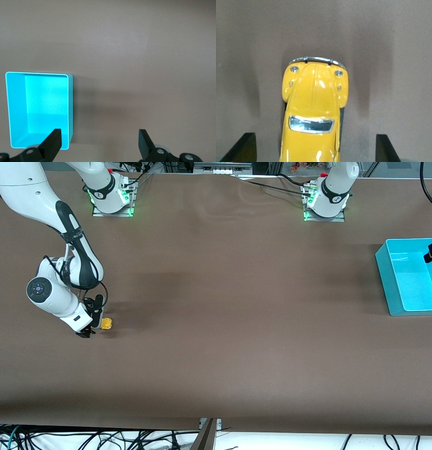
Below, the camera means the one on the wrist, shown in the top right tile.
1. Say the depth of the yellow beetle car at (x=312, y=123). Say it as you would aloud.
Fifteen centimetres.
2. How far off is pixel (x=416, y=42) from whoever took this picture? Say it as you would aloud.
Sixteen centimetres.
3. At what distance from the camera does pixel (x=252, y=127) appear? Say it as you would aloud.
Eighteen centimetres.
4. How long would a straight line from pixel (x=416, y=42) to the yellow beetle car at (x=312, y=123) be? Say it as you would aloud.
Ten centimetres.
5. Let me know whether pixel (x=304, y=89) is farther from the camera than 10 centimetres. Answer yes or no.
Yes.
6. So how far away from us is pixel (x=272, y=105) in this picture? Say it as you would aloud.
Eighteen centimetres.
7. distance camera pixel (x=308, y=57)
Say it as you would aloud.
Sixteen centimetres.
